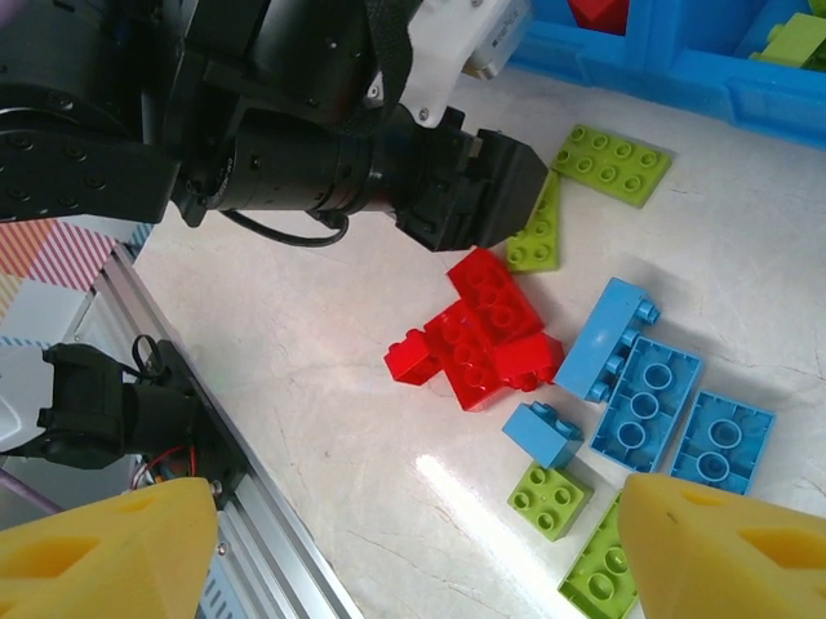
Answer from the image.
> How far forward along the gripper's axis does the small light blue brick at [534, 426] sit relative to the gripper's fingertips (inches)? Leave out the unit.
6
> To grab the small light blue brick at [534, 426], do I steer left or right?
right
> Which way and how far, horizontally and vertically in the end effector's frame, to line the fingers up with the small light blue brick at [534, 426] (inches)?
3 to the right / 4 down
